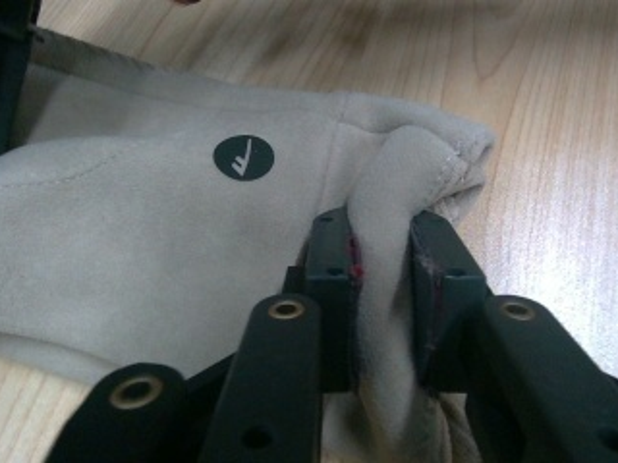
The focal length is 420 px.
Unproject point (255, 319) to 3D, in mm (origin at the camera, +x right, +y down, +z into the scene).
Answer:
(-9, 14, 69)

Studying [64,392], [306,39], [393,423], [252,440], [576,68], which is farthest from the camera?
[306,39]

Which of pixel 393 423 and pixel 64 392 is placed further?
pixel 64 392

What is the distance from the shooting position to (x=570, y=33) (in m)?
0.14

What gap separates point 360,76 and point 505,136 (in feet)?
0.17

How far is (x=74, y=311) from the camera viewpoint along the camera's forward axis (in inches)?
4.05

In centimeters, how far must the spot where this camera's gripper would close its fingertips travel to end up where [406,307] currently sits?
2.8

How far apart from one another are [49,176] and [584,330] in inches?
5.51

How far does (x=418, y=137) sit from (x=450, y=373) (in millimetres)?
58

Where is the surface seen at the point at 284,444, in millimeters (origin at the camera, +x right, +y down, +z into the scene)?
(-3, 23, 46)

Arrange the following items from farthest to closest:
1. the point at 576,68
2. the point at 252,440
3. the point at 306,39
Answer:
the point at 306,39
the point at 576,68
the point at 252,440

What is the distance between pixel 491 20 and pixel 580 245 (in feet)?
0.30

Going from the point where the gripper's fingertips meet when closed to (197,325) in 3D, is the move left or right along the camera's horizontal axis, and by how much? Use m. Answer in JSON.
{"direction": "left", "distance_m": 0.043}

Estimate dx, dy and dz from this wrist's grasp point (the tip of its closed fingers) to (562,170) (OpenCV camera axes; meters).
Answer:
(0.058, -0.026, 0.007)

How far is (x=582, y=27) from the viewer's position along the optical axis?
0.462 ft

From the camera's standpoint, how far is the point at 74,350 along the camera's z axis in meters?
0.10

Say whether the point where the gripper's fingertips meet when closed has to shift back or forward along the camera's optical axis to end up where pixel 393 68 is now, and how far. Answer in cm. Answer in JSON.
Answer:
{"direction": "forward", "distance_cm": 3.3}

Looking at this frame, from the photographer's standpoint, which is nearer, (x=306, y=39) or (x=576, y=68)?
(x=576, y=68)

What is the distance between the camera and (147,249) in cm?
10.6

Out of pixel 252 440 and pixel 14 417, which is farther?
pixel 14 417

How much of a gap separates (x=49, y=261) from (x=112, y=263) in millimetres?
14

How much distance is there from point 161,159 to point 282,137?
0.106 feet

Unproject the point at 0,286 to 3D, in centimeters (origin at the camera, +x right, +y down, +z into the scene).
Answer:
(-7.2, 1.3, 10.2)

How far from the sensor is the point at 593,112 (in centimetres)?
12.6

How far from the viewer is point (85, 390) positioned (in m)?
0.10

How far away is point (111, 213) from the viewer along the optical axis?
0.11m

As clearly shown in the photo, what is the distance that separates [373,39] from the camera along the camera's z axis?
15.3cm
